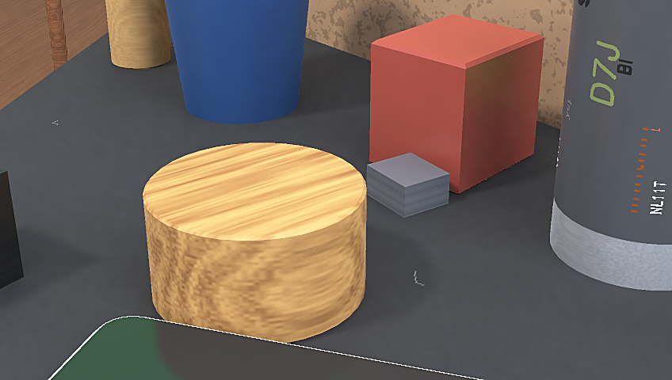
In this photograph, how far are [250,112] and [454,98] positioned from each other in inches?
4.01

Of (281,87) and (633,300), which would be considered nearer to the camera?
(633,300)

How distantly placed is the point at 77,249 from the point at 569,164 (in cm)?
15.1

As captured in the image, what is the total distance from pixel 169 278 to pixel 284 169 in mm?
46

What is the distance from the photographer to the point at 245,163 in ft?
0.945

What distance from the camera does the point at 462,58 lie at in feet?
1.078

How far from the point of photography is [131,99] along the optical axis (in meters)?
0.428

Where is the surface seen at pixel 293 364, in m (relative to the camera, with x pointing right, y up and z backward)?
(-0.010, -0.042, -0.242)

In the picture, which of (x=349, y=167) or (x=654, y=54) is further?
(x=349, y=167)

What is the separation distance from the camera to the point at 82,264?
0.990ft

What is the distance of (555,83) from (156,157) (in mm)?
157

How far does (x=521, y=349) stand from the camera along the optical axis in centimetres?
26.1

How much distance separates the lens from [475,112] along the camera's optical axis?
0.335 m

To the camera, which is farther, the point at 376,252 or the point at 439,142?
the point at 439,142

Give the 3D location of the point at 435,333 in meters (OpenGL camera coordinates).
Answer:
(0.026, -0.038, -0.268)

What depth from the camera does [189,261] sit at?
25.5 cm

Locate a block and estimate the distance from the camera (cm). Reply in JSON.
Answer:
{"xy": [407, 184], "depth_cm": 32.6}

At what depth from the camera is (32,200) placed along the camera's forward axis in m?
0.341
